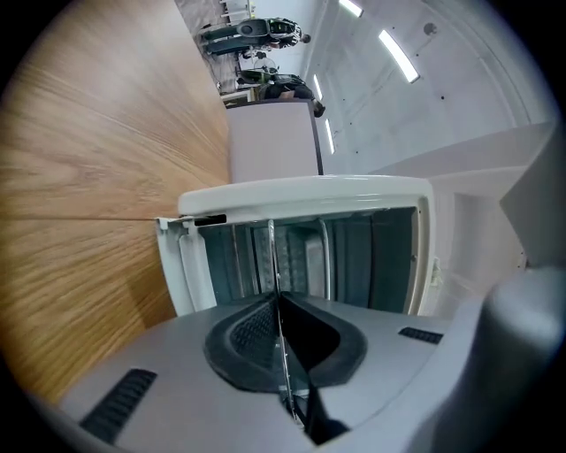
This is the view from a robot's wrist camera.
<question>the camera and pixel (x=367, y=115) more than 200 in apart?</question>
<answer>No</answer>
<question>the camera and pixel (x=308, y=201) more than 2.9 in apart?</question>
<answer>Yes</answer>
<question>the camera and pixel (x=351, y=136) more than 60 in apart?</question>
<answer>Yes</answer>
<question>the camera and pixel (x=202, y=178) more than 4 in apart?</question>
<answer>Yes</answer>
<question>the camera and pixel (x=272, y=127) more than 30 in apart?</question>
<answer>No</answer>
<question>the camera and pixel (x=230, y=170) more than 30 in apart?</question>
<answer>No</answer>
